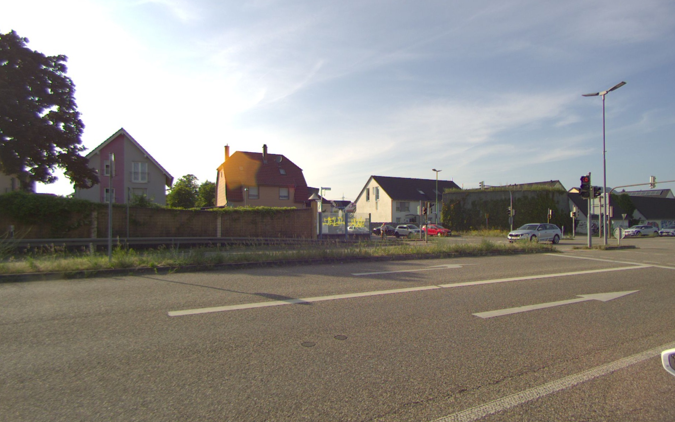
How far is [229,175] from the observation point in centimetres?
4202

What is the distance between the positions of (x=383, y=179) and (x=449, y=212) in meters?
14.9

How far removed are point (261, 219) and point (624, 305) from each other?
1849 cm

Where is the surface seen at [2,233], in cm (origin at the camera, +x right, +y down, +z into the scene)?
(-1412, 92, 1483)

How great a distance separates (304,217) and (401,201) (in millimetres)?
41425

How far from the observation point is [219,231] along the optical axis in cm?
2049

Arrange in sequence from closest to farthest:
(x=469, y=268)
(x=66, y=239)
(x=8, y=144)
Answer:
(x=469, y=268) < (x=66, y=239) < (x=8, y=144)

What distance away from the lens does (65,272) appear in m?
7.74

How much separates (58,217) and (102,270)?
12.2 m

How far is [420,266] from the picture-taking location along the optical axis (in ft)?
31.5

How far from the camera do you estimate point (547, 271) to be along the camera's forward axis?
30.5 feet

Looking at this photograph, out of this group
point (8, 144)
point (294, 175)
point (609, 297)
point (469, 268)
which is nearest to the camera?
point (609, 297)

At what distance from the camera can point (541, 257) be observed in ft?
41.0

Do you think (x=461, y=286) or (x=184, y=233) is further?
(x=184, y=233)

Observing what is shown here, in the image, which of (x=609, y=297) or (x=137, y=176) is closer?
(x=609, y=297)

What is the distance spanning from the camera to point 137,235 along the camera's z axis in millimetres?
17174

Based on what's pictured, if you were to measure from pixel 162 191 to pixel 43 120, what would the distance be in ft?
65.9

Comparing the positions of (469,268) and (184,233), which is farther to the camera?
(184,233)

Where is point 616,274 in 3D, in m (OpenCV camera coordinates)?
(7.31, 1.61, 9.05)

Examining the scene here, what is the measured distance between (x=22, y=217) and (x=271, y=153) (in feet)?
109

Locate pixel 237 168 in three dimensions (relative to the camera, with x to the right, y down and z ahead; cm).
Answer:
(-1234, -501, 4329)

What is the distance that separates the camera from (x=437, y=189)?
6783 centimetres

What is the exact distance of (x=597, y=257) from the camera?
12921mm
